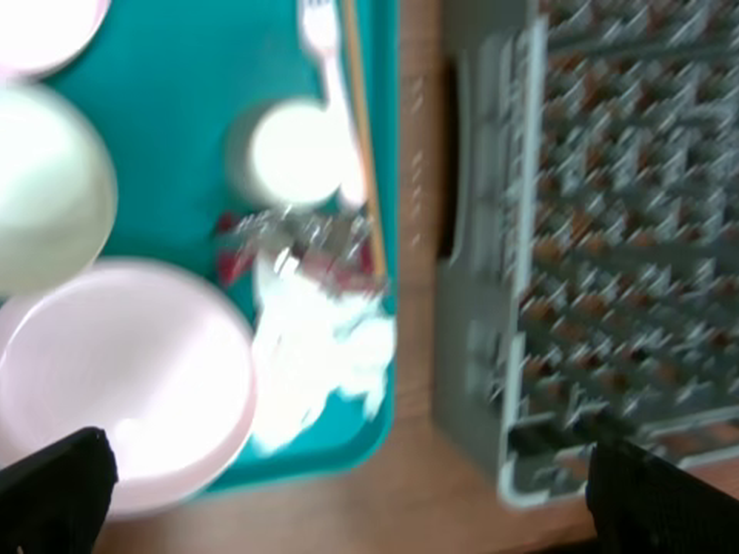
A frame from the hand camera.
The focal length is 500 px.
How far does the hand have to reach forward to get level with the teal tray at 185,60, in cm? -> Projected onto the approach axis, the distance from the fingertips to the teal tray at 185,60 comes to 27.9 centimetres.
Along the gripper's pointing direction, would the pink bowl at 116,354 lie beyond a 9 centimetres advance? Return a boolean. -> true
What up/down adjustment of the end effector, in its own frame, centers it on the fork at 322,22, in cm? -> The TCP, moving up or down in the gripper's own frame to center on the fork at 322,22, needs to go 8.0 centimetres up.
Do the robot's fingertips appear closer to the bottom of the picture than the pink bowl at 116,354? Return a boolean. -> True.
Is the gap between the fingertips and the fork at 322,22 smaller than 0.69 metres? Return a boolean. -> true
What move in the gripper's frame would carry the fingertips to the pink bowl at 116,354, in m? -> Using the gripper's own axes, the move from the fingertips to the pink bowl at 116,354 is 0.165 metres to the left, 0.129 metres down and 0.219 metres forward.
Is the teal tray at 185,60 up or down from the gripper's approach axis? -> To aim directly at the teal tray at 185,60, the end effector must shift, in its own frame, up.
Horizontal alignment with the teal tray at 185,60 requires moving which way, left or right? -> Relative to the gripper, the teal tray at 185,60 is on the left.
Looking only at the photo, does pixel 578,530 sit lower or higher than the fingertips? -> Pixel 578,530 is lower in the photo.
